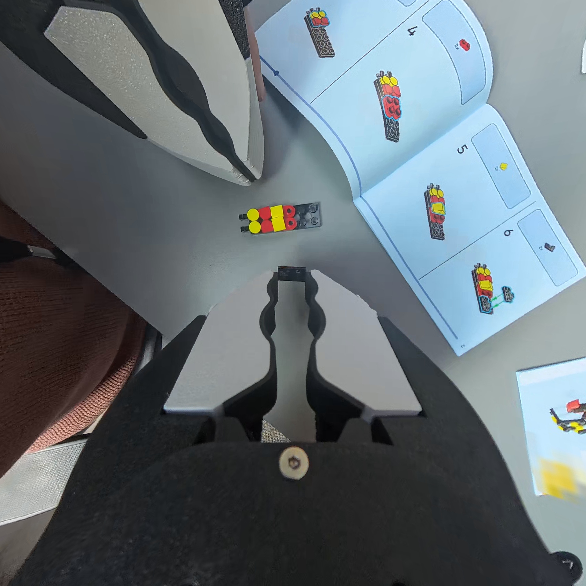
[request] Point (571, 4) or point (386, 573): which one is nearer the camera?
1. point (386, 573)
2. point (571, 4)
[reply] 1.
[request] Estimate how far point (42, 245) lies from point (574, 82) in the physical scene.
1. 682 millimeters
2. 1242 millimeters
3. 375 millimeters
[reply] 3.
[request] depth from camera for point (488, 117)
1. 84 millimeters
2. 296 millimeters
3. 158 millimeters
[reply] 3.
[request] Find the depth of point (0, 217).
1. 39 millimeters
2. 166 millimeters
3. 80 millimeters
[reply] 2.
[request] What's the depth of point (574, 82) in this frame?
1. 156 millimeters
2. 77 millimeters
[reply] 1.
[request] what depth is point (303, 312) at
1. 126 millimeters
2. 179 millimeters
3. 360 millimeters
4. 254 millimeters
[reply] 2.
